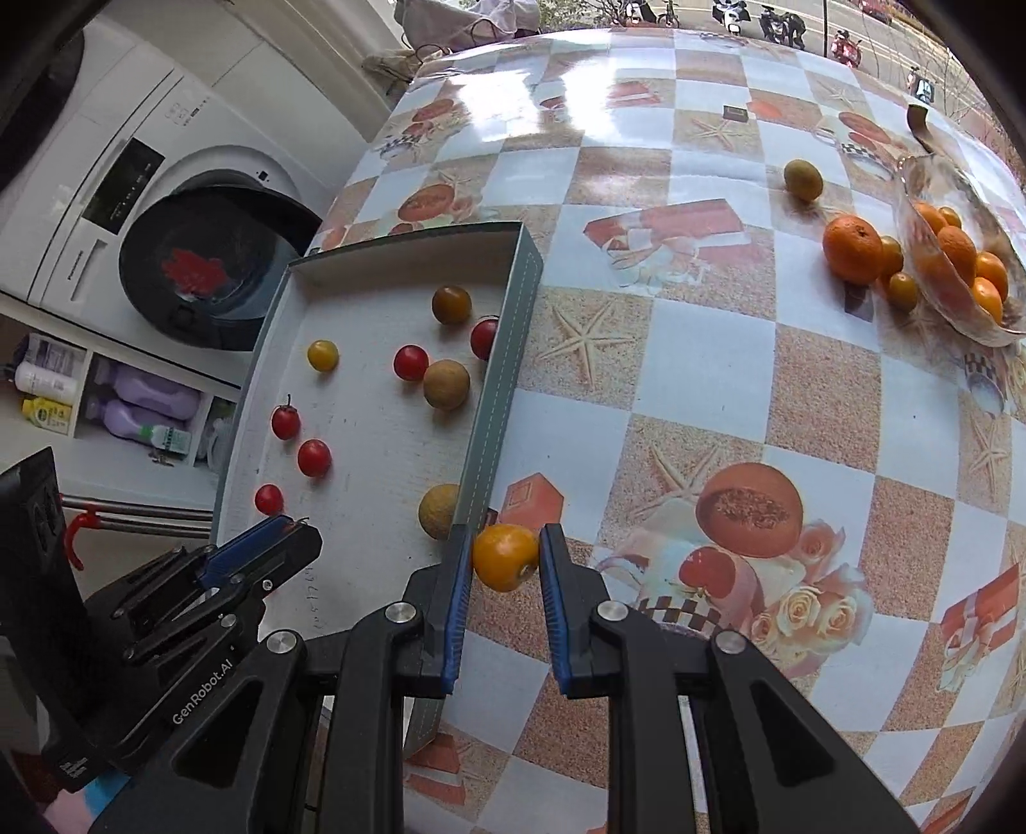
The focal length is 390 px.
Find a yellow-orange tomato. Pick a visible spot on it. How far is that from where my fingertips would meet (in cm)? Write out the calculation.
Where the fingertips would meet: pixel (506, 546), depth ≈ 12.9 cm
Yellow-orange tomato: pixel (504, 554), depth ≈ 11.6 cm
Ahead = object depth - fingertip depth = 11.6 - 12.9 = -1.3 cm
Right of the fingertips ≈ -0.1 cm
Down from the fingertips ≈ -0.1 cm
Total distance = √(ahead² + right² + down²) = √((-1.3)² + (-0.1)² + (-0.1)²) = 1.3 cm
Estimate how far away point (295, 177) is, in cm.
74.8
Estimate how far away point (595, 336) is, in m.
0.193
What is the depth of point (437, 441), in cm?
21.2
